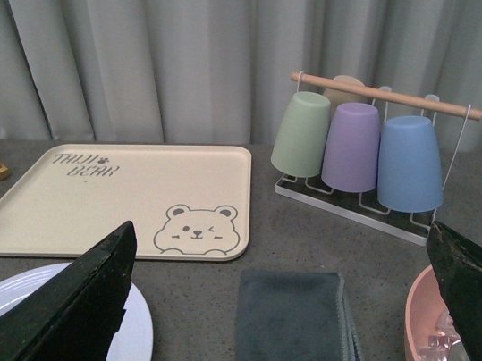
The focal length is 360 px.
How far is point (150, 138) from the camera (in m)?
0.722
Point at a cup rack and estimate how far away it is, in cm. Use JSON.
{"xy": [352, 210], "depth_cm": 52.9}
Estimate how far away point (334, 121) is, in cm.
48.2
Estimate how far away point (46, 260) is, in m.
0.462
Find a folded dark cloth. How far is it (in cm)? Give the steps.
Location: (290, 317)
Endpoints: (237, 315), (350, 315)
Size in pixels = 350 - 237 = 113 px
Actual size ≈ 12.1 cm
Depth = focal length * actual size / size in pixels = 360 * 12.1 / 113 = 38.5 cm
